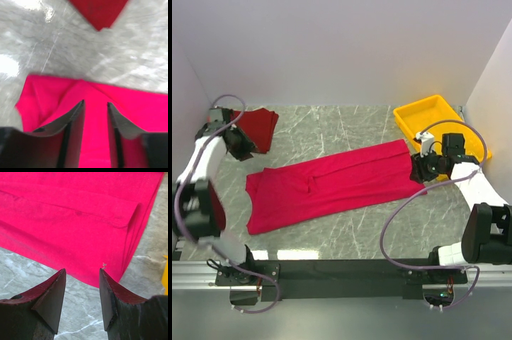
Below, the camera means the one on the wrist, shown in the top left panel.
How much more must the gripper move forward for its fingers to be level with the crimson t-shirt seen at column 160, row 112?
It's 10.9cm.
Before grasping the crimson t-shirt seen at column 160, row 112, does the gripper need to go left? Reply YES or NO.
NO.
